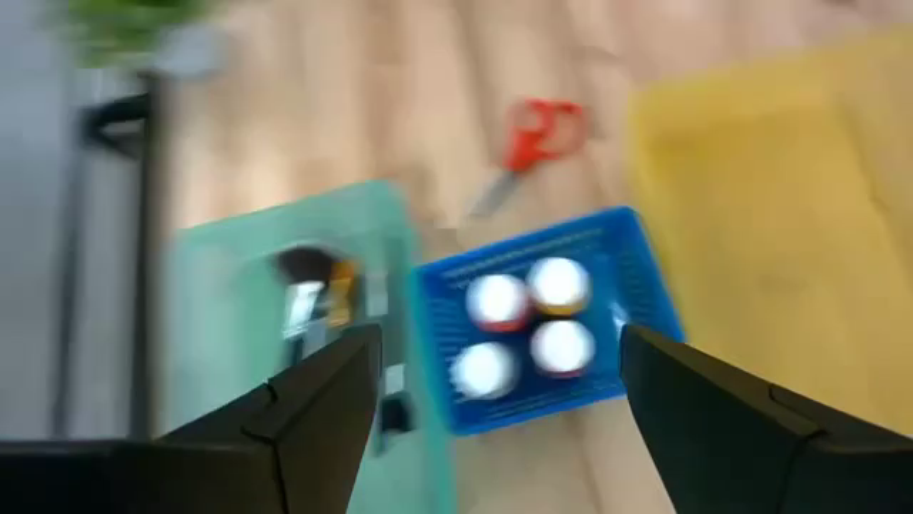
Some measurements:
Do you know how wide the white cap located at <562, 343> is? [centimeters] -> 3.2
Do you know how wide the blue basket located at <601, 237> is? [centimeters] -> 15.3
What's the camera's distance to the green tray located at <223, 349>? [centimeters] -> 38.9
